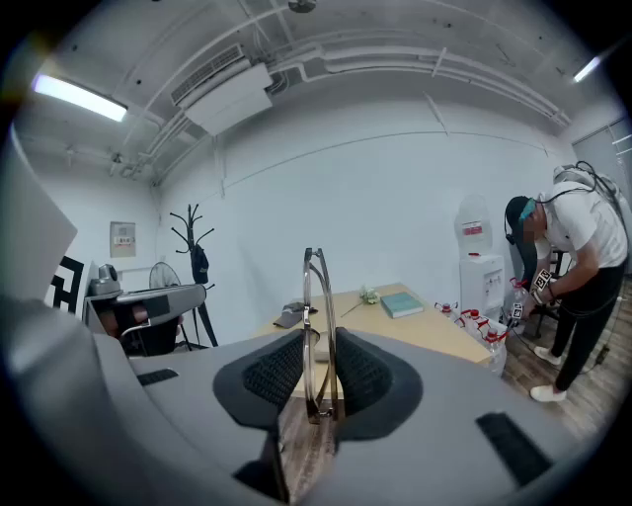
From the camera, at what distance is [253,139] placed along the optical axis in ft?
5.464

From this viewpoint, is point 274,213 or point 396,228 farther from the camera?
point 274,213

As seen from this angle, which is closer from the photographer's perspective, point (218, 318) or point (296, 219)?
point (296, 219)

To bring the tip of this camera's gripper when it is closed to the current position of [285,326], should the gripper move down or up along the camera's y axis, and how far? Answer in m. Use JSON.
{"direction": "down", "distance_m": 0.396}

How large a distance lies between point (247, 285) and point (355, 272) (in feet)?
4.158

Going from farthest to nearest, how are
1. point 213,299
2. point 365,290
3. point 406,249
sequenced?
point 213,299 → point 406,249 → point 365,290

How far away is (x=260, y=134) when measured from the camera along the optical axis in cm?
164.1

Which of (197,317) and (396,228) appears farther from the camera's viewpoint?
(197,317)

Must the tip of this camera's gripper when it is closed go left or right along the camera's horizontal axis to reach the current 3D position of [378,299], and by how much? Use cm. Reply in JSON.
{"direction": "right", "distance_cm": 43.1}

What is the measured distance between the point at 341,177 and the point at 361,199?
12.49 inches

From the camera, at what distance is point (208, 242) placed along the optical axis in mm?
1831

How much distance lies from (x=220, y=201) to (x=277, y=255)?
116.3cm

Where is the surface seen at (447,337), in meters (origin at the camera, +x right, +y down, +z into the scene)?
(0.514, 0.335, 0.435)

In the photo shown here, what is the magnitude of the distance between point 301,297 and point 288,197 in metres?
1.098

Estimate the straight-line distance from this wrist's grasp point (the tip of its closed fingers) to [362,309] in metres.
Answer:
0.932

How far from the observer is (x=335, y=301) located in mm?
1189

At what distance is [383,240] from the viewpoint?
54.12 inches

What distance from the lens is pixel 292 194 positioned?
1.555 meters

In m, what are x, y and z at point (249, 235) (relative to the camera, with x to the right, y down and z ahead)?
(-0.813, -0.203, 1.677)

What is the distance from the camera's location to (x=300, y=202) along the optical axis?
153.8 centimetres

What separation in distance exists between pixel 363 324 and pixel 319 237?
0.963 metres

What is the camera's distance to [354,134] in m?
1.395

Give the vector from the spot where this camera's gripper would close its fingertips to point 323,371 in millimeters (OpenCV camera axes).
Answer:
(26, 381, 361)

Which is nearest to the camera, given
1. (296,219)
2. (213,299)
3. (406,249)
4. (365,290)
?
(365,290)

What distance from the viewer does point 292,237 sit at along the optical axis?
156.3 centimetres

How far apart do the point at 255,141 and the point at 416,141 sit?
6.507 ft

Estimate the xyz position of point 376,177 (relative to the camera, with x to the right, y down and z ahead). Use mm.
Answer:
(592, -763, 1366)
